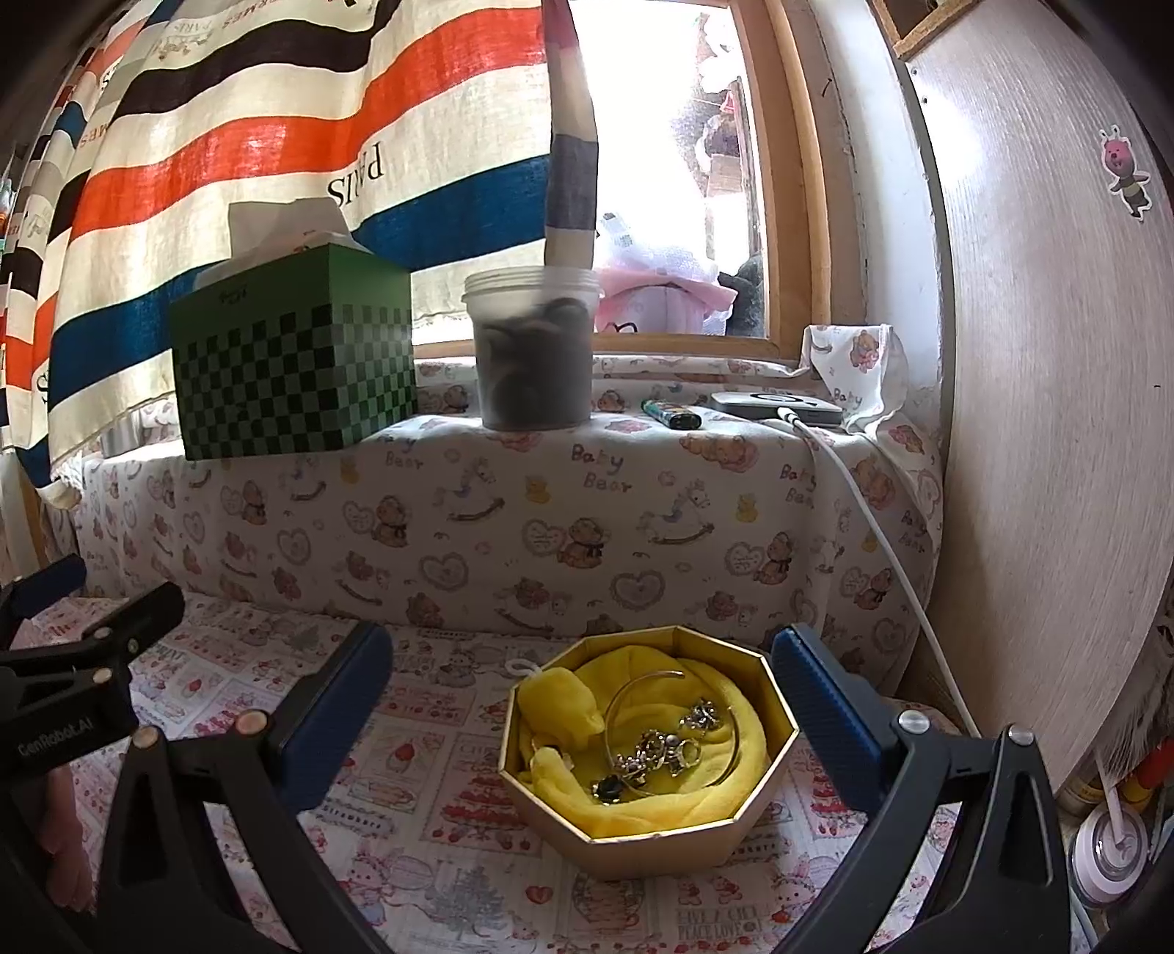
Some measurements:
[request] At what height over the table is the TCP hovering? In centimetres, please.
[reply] 11.0
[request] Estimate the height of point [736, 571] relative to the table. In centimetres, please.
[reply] 5.5
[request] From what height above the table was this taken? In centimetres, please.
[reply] 18.3
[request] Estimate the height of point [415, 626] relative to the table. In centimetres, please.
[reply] 0.0
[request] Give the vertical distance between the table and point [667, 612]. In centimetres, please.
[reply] 2.1
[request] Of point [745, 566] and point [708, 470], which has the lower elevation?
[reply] point [745, 566]
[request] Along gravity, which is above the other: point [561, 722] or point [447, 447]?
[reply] point [447, 447]
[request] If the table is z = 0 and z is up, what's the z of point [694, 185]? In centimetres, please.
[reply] 39.4
